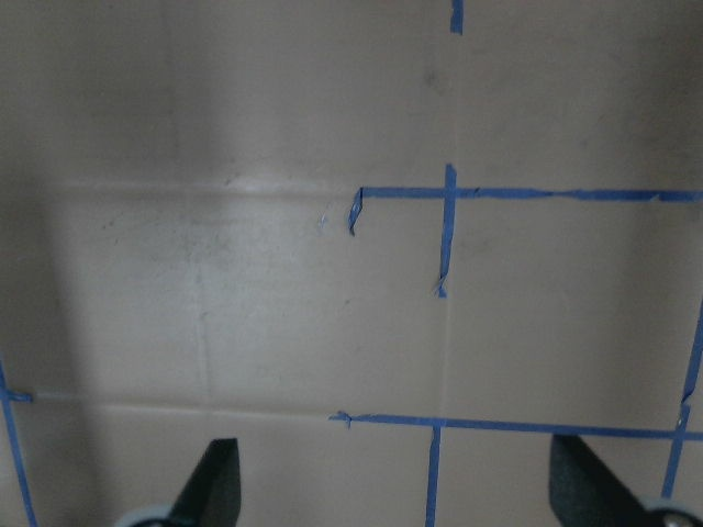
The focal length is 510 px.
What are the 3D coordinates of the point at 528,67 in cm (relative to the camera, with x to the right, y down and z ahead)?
(14.7, -16.5, 42.9)

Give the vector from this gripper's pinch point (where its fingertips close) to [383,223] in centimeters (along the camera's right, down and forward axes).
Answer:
(1.7, -9.5, 32.0)

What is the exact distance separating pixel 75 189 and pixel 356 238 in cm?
28.1

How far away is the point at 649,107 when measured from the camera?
1.405 ft

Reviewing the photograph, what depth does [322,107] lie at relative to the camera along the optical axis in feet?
1.494

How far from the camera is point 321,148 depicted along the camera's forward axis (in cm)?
46.6

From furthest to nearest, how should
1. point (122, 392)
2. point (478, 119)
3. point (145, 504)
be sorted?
point (145, 504), point (122, 392), point (478, 119)

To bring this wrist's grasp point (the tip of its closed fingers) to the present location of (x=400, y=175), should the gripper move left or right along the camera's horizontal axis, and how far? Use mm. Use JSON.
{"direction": "right", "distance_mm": 31}

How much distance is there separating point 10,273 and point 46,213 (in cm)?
8.5

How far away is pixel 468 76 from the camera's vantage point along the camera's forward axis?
43.6 centimetres

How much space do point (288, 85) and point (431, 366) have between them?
303mm

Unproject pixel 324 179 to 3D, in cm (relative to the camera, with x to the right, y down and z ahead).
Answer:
(-2.7, -7.8, 47.4)

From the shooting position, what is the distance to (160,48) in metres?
0.454

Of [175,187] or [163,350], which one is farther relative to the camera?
[163,350]

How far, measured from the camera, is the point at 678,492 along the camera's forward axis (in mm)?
531

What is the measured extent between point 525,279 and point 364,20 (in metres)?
0.273

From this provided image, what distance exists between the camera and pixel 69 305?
53.9 centimetres

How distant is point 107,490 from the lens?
1.991 ft

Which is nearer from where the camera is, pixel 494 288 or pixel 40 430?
pixel 494 288

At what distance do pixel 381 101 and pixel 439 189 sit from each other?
9.4 centimetres

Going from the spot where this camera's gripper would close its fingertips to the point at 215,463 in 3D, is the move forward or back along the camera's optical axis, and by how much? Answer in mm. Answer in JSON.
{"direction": "back", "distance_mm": 32}

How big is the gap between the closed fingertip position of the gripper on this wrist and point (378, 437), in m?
0.409

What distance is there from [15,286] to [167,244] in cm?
18.1

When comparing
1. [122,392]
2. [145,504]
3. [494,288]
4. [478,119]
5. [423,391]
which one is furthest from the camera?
[145,504]

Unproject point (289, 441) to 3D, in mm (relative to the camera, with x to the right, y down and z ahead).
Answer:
(-71, 196, 561)

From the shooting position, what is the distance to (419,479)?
21.95 inches

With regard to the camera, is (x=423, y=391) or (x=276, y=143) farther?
(x=423, y=391)
